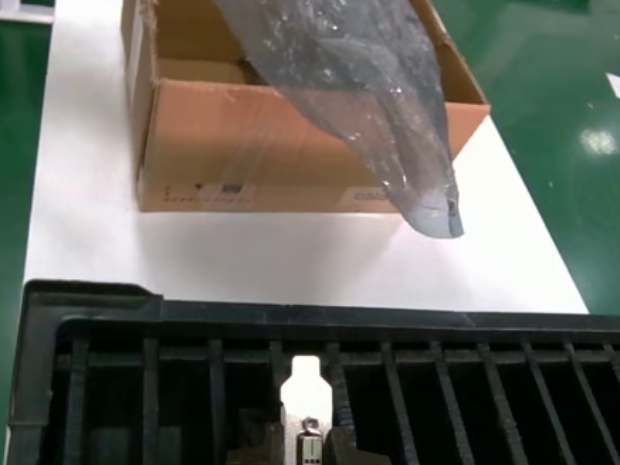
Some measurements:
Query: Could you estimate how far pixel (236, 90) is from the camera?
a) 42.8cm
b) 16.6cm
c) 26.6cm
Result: a
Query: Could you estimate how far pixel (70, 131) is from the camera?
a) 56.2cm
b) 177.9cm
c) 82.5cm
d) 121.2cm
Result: a
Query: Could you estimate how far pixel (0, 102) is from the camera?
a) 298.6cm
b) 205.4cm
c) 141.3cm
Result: c
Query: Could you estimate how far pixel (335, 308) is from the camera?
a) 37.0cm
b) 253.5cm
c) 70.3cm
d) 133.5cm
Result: a
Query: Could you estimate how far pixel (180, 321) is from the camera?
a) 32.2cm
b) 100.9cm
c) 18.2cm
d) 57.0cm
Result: a
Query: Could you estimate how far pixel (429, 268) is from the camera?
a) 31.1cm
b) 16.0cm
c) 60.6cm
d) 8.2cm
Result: c
